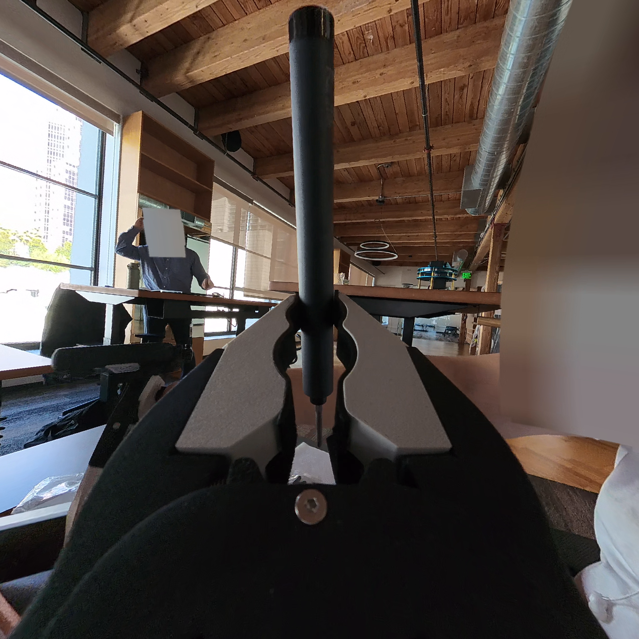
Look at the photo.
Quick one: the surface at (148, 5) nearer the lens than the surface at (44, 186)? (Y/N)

Y.

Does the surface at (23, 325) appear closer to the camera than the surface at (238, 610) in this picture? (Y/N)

N.

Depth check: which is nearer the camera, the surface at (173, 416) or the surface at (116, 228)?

surface at (173, 416)

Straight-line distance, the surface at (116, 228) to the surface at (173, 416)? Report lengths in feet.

12.0

